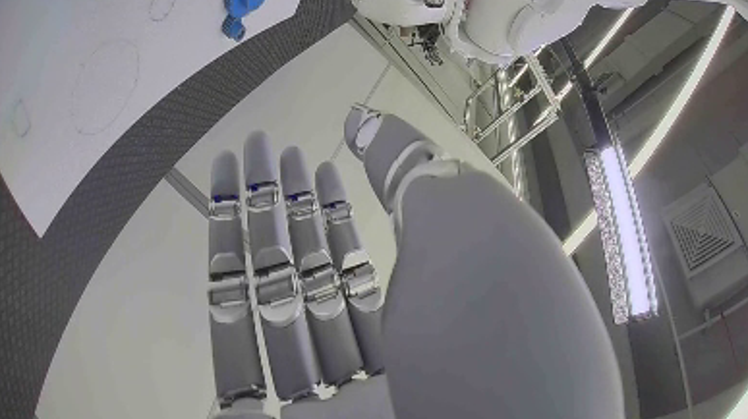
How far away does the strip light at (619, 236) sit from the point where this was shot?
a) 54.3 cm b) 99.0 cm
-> a
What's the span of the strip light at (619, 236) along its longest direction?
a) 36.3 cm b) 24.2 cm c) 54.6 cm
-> a
